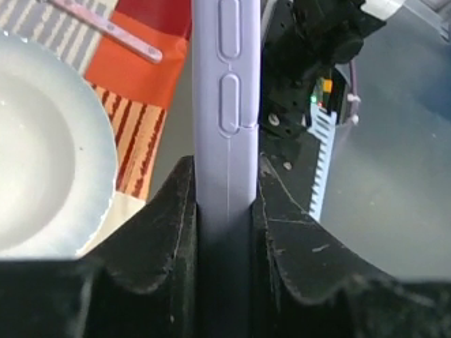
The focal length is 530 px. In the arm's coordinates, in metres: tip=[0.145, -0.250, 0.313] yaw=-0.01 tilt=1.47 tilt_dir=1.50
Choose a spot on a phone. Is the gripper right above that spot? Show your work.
Phone: at (224, 7)
Spot straight below the gripper: (32, 333)
Error right in the image ≈ -0.032 m, ignoring height (the point only appears right of the landing spot because of the viewpoint)
Error up in the image ≈ -0.002 m
Image right, in the arm's axes = (cos(yaw), sin(yaw)) = (cos(-0.01), sin(-0.01)) = (1.000, -0.010)
Image up, in the arm's axes = (-sin(yaw), cos(yaw)) = (0.010, 1.000)
Move = error right * image right + error up * image up = -0.032 * (1.000, -0.010) + (-0.002) * (0.010, 1.000) = (-0.032, -0.002) m
Target = tip + move = (0.145, -0.250) + (-0.032, -0.002) = (0.113, -0.252) m
Length of the move = sqrt((-0.032)^2 + (-0.002)^2) = 0.032 m
Lined up (within 0.02 m)? 0.032 >= 0.02, so no
